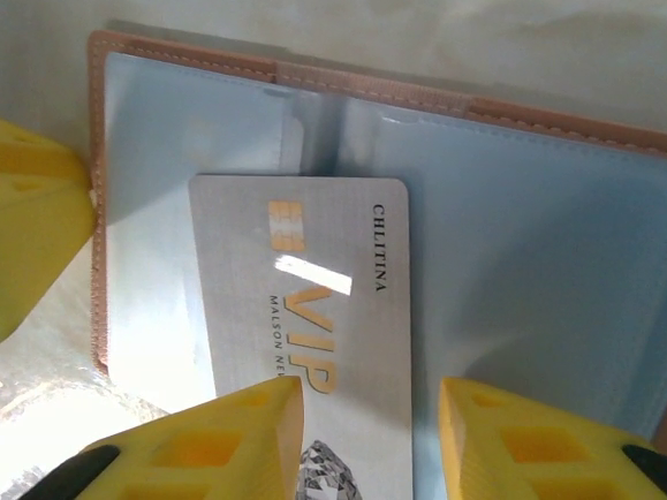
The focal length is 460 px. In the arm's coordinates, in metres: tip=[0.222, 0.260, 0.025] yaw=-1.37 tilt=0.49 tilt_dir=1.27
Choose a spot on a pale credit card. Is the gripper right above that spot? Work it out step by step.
Pale credit card: at (303, 257)
Going straight down, the gripper lands at: (383, 384)
Offset right in the picture ≈ -0.019 m
Offset up in the picture ≈ 0.027 m
Picture right, in the arm's axes = (cos(yaw), sin(yaw)) = (cos(-1.37), sin(-1.37)) = (0.199, -0.980)
Picture up, in the arm's axes = (-sin(yaw), cos(yaw)) = (0.980, 0.199)
Move = offset right × picture right + offset up × picture up = -0.019 × (0.199, -0.980) + 0.027 × (0.980, 0.199) = (0.023, 0.024) m
New position = tip + move = (0.222, 0.260) + (0.023, 0.024) = (0.245, 0.284) m
Distance to move = √(0.023² + 0.024²) = 0.033 m
Lined up (within 0.02 m)? 0.033 ≥ 0.02, so no
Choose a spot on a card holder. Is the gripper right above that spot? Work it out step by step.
Card holder: at (574, 241)
Going straight down, the gripper lands at: (383, 384)
Offset right in the picture ≈ 0.035 m
Offset up in the picture ≈ 0.035 m
Picture right, in the arm's axes = (cos(yaw), sin(yaw)) = (cos(-1.37), sin(-1.37)) = (0.199, -0.980)
Picture up, in the arm's axes = (-sin(yaw), cos(yaw)) = (0.980, 0.199)
Move = offset right × picture right + offset up × picture up = 0.035 × (0.199, -0.980) + 0.035 × (0.980, 0.199) = (0.041, -0.027) m
New position = tip + move = (0.222, 0.260) + (0.041, -0.027) = (0.263, 0.233) m
Distance to move = √(0.041² + (-0.027)²) = 0.049 m
Lined up (within 0.02 m)? 0.049 ≥ 0.02, so no
